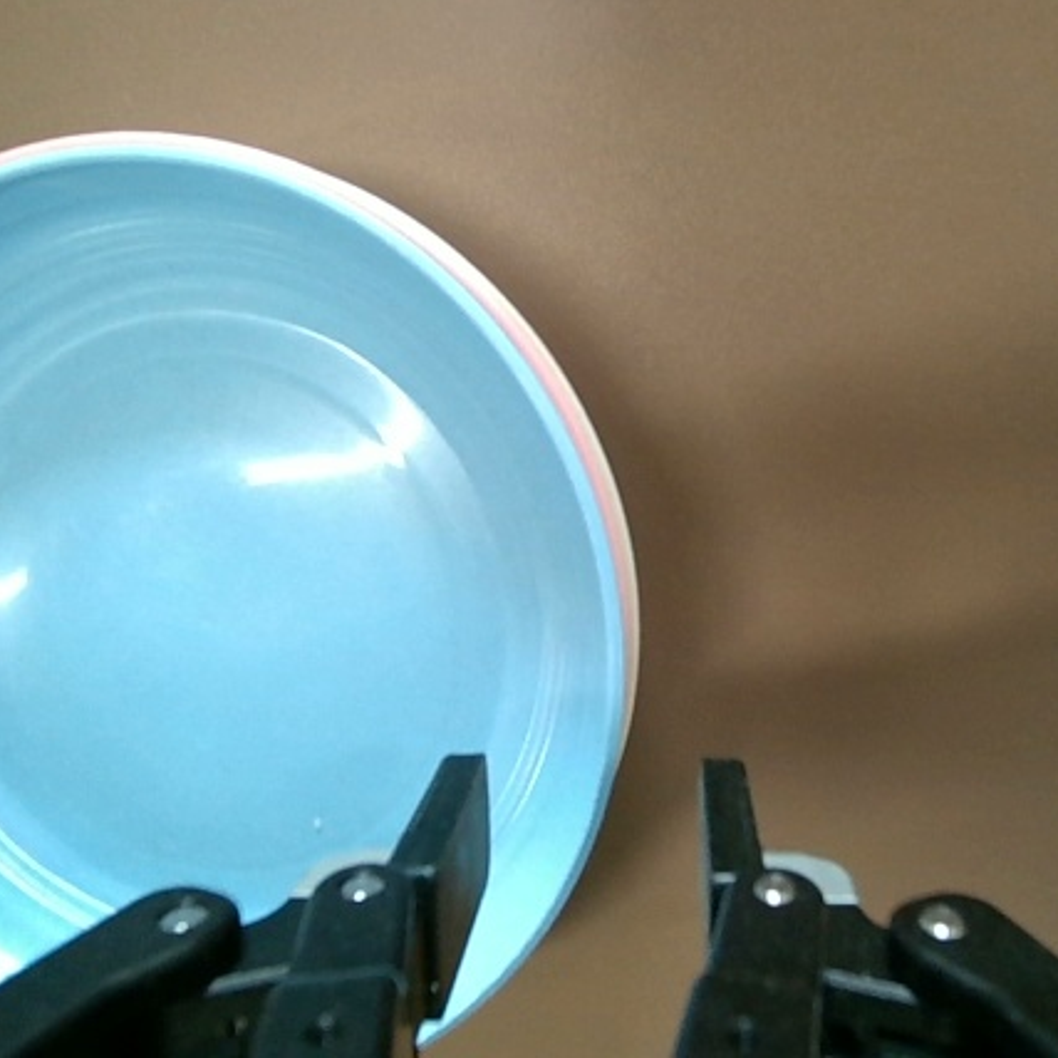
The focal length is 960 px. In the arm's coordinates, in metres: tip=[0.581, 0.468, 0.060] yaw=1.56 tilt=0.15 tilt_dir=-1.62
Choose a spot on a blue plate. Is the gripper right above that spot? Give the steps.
Blue plate: at (244, 531)
Going straight down, the gripper lands at: (632, 736)
Offset right in the image: about -0.094 m
Offset up in the image: about 0.039 m
Image right, in the arm's axes = (cos(yaw), sin(yaw)) = (cos(1.56), sin(1.56)) = (0.011, 1.000)
Image up, in the arm's axes = (-sin(yaw), cos(yaw)) = (-1.000, 0.011)
Move = offset right * image right + offset up * image up = -0.094 * (0.011, 1.000) + 0.039 * (-1.000, 0.011) = (-0.040, -0.094) m
Target = tip + move = (0.581, 0.468) + (-0.040, -0.094) = (0.541, 0.374) m
Length of the move = sqrt((-0.040)^2 + (-0.094)^2) = 0.102 m
Lined up (within 0.02 m)? 0.102 >= 0.02, so no
